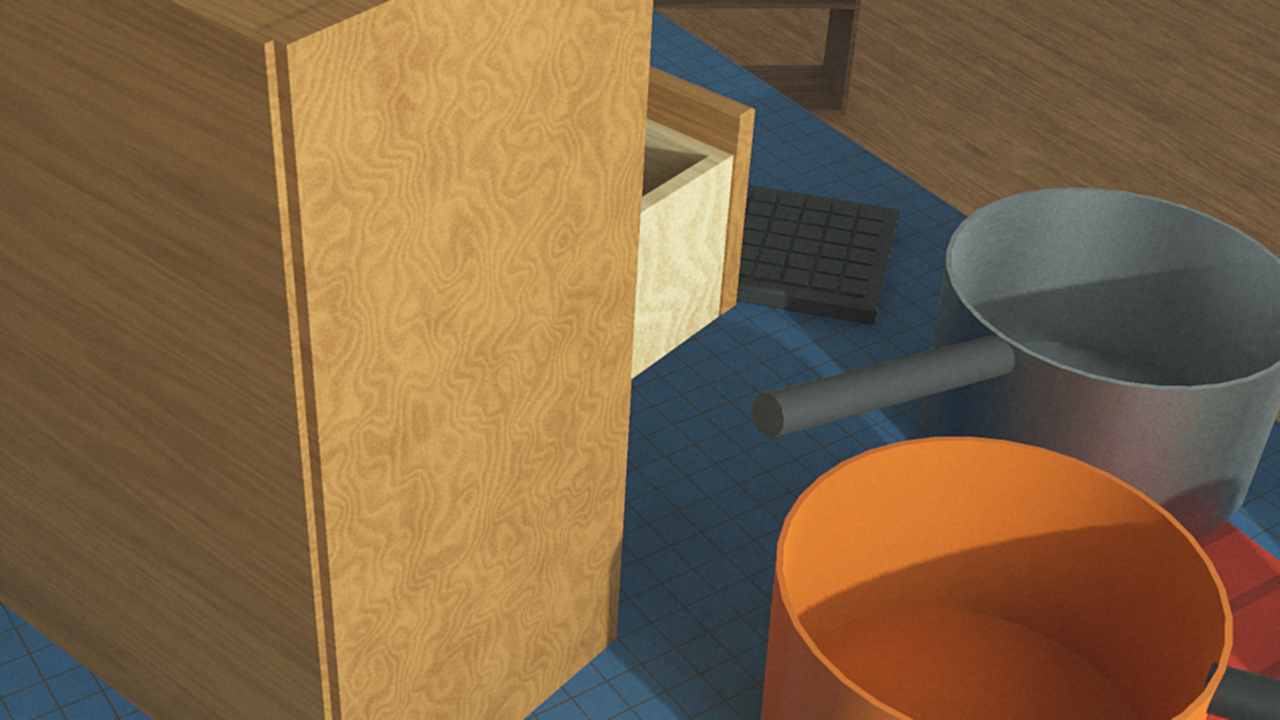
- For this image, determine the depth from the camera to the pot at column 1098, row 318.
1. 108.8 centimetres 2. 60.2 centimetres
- 1
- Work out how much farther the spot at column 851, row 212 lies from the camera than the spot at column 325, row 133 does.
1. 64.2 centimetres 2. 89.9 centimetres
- 1
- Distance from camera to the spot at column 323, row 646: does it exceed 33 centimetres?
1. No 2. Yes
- 2
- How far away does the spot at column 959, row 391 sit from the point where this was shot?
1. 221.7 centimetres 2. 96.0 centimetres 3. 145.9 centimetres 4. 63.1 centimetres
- 2
